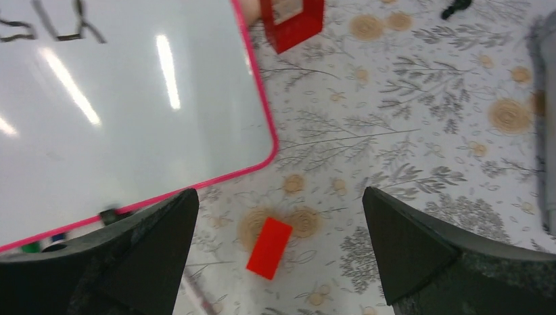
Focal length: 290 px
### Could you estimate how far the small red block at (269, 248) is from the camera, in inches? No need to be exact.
10 inches

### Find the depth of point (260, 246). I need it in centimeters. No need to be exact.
26 centimeters

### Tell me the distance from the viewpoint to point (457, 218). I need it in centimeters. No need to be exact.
27 centimeters

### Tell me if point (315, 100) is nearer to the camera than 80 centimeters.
Yes

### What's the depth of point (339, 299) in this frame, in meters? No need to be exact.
0.25 meters

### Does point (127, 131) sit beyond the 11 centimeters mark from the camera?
Yes

